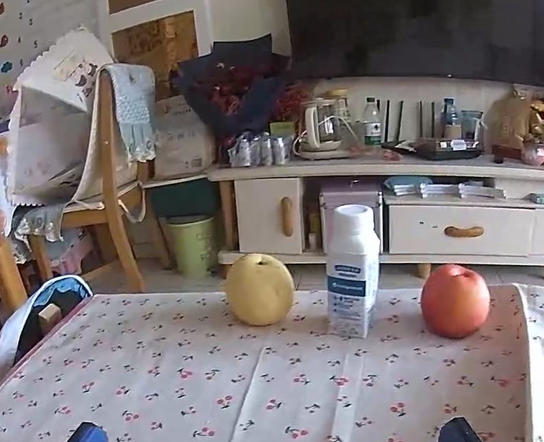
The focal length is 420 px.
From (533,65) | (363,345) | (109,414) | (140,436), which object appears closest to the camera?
(140,436)

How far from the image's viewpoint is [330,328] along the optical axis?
44.9 centimetres

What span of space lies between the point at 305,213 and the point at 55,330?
116.2cm

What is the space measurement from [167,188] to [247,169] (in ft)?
1.27

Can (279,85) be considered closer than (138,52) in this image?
Yes

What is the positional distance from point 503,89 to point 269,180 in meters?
1.05

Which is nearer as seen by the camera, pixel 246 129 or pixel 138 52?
pixel 246 129

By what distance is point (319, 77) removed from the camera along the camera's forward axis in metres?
1.63

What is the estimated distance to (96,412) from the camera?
13.81 inches

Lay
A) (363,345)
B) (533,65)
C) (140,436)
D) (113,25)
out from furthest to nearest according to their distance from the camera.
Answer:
(113,25), (533,65), (363,345), (140,436)

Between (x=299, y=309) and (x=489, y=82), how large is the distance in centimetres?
151.4

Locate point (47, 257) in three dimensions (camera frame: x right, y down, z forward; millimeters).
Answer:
(-922, 112, 1575)

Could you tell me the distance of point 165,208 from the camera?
174.6cm

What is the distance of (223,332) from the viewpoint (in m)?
0.48

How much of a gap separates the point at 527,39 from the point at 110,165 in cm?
167.8

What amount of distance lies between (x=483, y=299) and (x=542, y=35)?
1.58m

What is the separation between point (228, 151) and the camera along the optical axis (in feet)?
5.24

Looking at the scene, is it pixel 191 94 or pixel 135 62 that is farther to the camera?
pixel 135 62

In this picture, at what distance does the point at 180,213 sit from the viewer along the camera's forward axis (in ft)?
5.69

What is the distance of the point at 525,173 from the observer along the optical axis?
1330mm

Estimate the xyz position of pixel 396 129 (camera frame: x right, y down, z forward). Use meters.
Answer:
(0.506, -0.396, 1.687)

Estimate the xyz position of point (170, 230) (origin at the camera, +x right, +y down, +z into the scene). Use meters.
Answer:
(-0.426, 0.034, 1.758)

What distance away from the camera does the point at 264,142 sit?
4.936 ft
